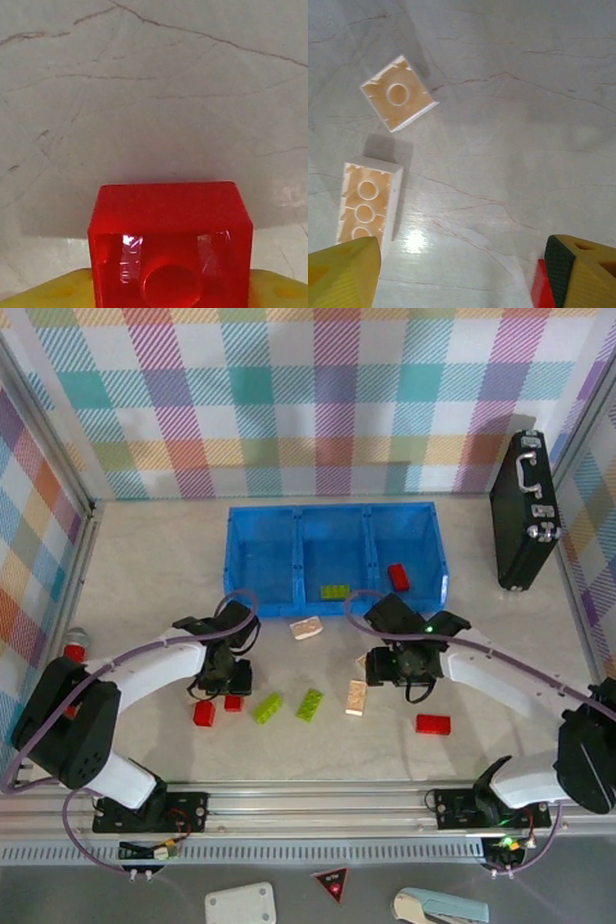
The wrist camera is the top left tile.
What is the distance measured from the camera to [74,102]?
0.096 m

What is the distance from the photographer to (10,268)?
0.112 meters

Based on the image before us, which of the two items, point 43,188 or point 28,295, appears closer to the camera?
point 28,295

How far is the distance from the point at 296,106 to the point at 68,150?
0.054m

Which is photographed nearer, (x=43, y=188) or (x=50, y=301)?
(x=50, y=301)

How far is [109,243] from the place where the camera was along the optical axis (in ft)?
0.276

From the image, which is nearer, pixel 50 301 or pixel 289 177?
pixel 50 301

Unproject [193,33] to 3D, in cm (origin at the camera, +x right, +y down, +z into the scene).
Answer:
(0.9, -2.6, 9.0)

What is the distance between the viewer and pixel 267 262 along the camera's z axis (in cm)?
11.2

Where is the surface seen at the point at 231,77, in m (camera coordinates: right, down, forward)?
(0.017, -0.017, 0.094)

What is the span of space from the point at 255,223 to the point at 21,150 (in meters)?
0.060

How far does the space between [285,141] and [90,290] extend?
0.181 ft

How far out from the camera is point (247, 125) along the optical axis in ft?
0.321

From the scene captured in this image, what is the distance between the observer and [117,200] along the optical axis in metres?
0.096

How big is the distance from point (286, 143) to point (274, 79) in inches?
0.63

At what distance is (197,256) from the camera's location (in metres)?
0.084

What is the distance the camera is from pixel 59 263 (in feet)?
0.366

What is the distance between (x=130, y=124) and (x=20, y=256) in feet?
0.151

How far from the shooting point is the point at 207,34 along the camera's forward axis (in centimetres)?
9.0

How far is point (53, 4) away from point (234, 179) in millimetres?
57

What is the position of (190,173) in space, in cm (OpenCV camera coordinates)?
(0.9, 0.5, 10.2)
